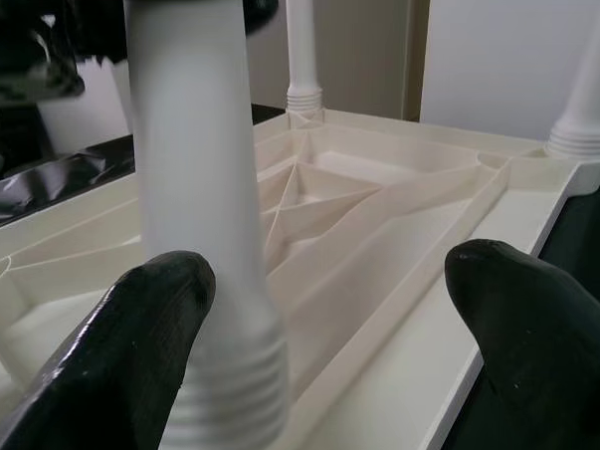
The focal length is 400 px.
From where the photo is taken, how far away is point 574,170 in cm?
29.5

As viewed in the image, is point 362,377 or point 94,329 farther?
point 362,377

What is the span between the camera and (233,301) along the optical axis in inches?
4.11

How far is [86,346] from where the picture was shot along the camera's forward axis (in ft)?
0.189

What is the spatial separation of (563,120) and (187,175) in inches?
12.36

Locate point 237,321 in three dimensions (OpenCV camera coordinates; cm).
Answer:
(-1.6, 2.5, 10.3)

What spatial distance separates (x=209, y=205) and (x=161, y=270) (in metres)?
0.028

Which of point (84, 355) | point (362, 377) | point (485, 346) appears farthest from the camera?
point (362, 377)

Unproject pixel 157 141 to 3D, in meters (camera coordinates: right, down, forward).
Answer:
(-0.036, -0.021, 0.100)

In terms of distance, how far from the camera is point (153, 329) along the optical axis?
0.220ft

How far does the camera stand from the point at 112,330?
0.199ft

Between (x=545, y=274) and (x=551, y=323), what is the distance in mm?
13

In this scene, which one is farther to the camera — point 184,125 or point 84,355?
point 184,125

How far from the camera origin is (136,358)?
61 mm

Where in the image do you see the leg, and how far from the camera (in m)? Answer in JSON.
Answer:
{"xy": [199, 220], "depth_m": 0.103}

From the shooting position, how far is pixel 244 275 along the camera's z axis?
0.108 metres

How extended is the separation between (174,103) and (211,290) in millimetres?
46

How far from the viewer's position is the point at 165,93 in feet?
0.317
